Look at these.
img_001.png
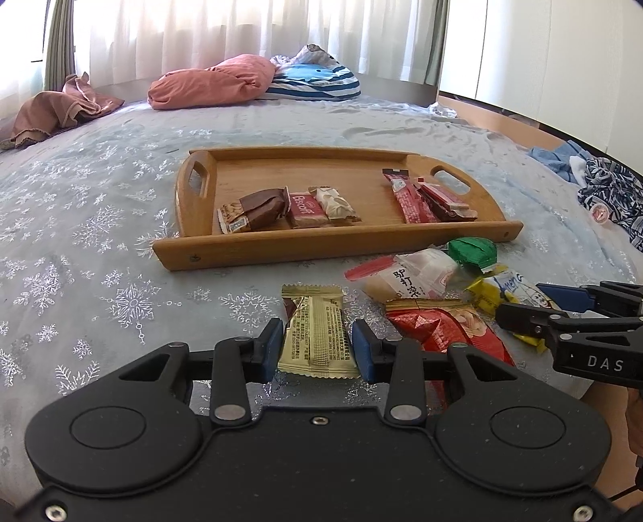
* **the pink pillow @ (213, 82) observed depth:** 94.8 centimeters
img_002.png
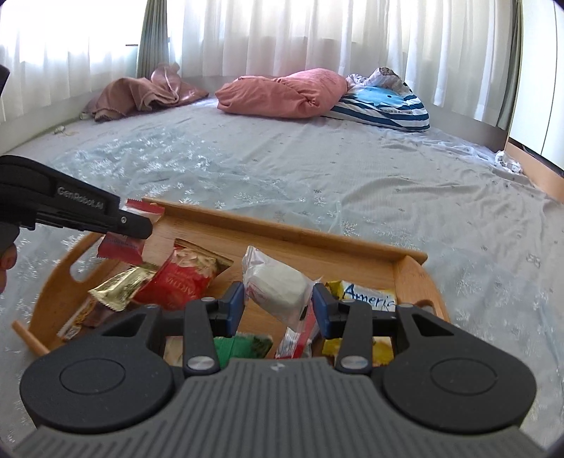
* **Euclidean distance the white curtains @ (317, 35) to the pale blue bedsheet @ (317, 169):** 121.1 centimeters
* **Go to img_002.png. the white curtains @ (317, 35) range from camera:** 123.0 centimeters
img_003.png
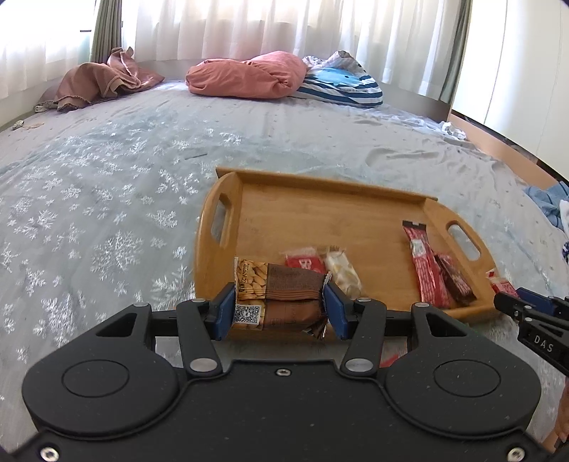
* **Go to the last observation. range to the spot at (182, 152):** 44.7 centimeters
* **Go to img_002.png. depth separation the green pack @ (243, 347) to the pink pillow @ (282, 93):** 75.8 centimeters
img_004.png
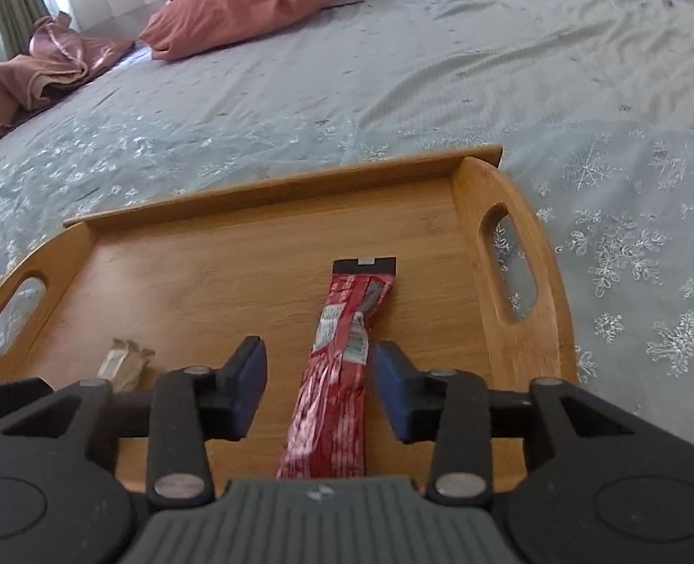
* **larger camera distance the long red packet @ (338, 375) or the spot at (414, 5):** The spot at (414, 5)
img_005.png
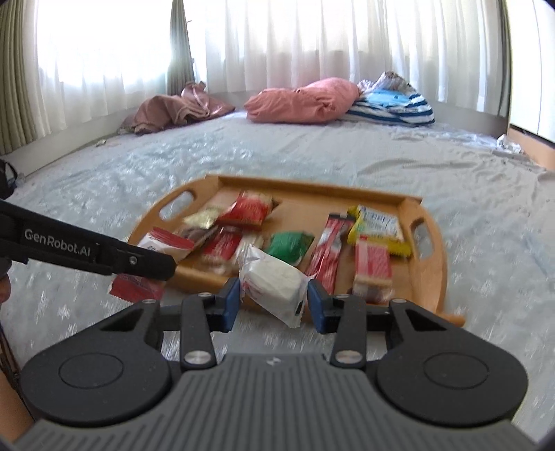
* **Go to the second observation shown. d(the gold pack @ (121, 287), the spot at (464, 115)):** 176.4 centimeters
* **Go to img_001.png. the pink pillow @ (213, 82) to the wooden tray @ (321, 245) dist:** 103.7 centimeters
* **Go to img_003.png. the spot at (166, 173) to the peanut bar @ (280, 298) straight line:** 31.3 centimeters
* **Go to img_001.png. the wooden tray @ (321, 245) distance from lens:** 23.6 centimeters
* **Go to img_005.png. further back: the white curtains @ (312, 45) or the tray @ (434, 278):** The white curtains
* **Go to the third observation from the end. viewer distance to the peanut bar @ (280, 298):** 14.0 centimeters
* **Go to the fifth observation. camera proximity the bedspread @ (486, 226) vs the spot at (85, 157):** The bedspread @ (486, 226)
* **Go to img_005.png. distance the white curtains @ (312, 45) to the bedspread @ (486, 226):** 158.1 centimeters
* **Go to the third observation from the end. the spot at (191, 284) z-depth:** 23.0 centimeters
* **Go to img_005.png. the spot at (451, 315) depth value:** 17.2 centimeters
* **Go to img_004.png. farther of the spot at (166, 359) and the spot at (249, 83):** The spot at (249, 83)
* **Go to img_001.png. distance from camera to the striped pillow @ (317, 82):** 123.4 centimeters
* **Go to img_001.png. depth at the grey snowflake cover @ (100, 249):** 21.5 centimeters
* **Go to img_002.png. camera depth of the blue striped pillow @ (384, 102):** 103.9 centimeters
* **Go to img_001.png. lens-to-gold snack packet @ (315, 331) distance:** 15.1 centimeters
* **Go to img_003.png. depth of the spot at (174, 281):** 22.8 centimeters
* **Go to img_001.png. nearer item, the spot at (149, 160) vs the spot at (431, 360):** The spot at (431, 360)
